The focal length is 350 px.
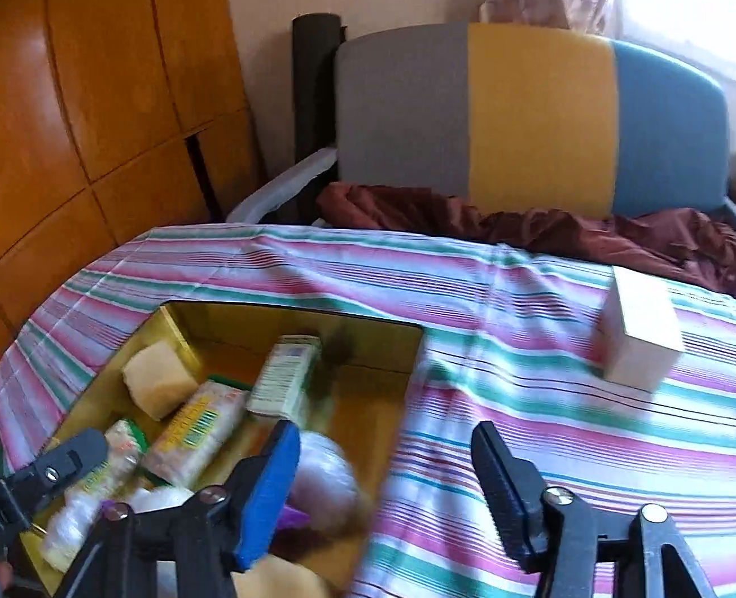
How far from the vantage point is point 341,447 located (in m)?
0.214

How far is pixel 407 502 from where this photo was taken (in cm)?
17.4

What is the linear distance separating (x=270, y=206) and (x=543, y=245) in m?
0.548

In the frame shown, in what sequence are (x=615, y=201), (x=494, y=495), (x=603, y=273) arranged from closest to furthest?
1. (x=494, y=495)
2. (x=603, y=273)
3. (x=615, y=201)

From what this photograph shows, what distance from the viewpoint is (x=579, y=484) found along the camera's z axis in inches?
6.34

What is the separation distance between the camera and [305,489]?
15.9 centimetres

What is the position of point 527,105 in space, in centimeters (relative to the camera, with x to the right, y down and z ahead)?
(37.4, -47.9, 68.2)

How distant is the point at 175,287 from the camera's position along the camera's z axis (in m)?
0.431

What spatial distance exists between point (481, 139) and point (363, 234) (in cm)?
53.3

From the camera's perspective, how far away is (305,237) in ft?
1.523

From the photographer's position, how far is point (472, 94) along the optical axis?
2.378 feet

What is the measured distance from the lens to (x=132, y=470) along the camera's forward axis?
19.6 centimetres

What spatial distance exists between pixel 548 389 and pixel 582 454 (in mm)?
58

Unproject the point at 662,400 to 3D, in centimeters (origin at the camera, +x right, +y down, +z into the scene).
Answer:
(23.4, 7.3, 19.2)

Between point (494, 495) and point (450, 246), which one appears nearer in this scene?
point (494, 495)

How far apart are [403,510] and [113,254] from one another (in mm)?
784

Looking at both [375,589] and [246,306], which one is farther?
[246,306]

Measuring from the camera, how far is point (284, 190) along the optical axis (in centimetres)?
74.6

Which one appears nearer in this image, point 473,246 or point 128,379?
point 128,379

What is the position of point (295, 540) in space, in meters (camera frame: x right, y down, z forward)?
(-0.045, 0.140, 0.165)

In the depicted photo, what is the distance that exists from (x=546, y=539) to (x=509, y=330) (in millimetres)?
241

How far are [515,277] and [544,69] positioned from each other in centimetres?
67.3

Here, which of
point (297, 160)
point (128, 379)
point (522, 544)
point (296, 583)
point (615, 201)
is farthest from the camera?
point (297, 160)
